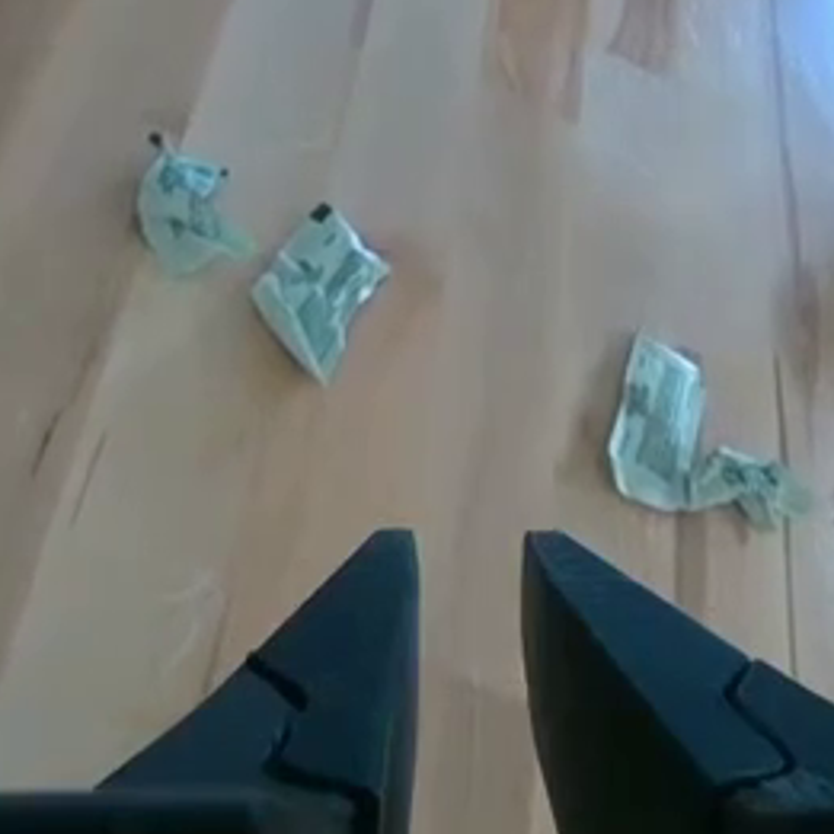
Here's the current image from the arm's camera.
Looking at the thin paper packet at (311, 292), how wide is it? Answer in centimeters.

About 2.8 cm

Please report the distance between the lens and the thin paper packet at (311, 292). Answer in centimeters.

About 30.0 cm

